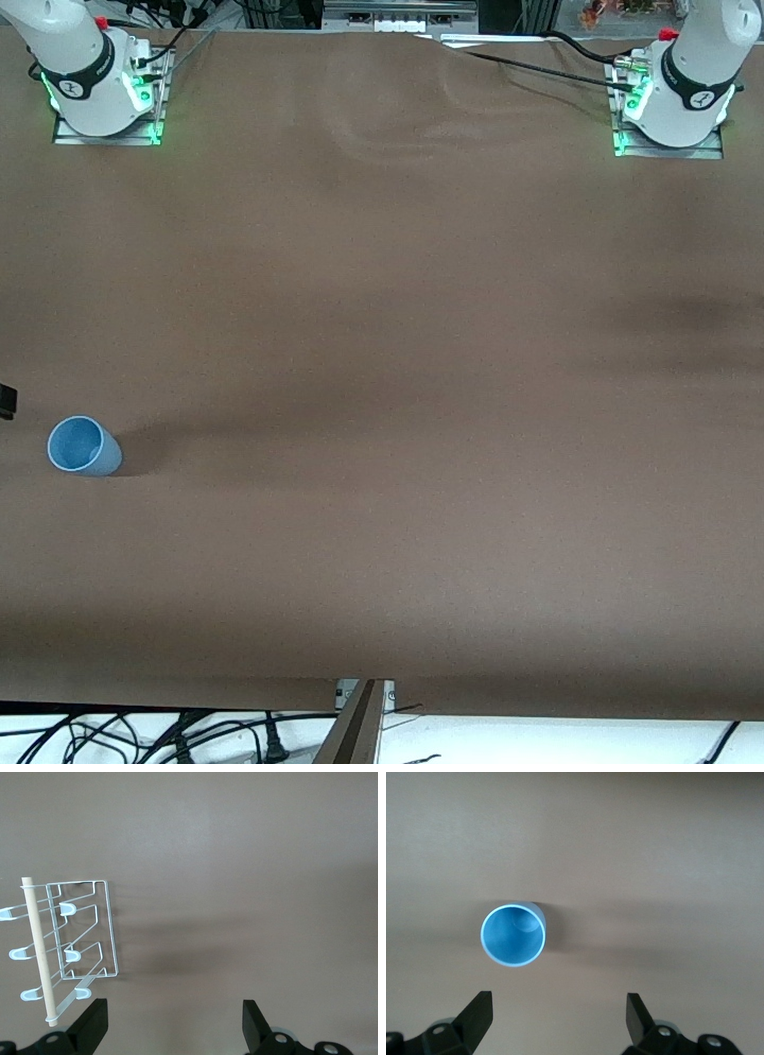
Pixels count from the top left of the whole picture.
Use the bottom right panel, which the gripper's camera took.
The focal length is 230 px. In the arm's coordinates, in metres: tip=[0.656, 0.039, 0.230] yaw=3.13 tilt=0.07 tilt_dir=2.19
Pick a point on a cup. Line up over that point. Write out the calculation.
Cup: at (513, 934)
Going straight down, the gripper lands at: (563, 927)
Gap right in the picture ≈ -0.079 m
Gap up in the picture ≈ -0.006 m
Picture right, in the arm's axes = (cos(yaw), sin(yaw)) = (cos(3.13), sin(3.13)) = (-1.000, 0.012)
Picture up, in the arm's axes = (-sin(yaw), cos(yaw)) = (-0.012, -1.000)
Move = gap right × picture right + gap up × picture up = -0.079 × (-1.000, 0.012) + (-0.006) × (-0.012, -1.000) = (0.079, 0.005) m
New position = tip + move = (0.656, 0.039) + (0.079, 0.005) = (0.735, 0.044) m
Distance to move = √(0.079² + 0.005²) = 0.079 m
Already lined up (within 0.02 m)? 0.079 ≥ 0.02, so no
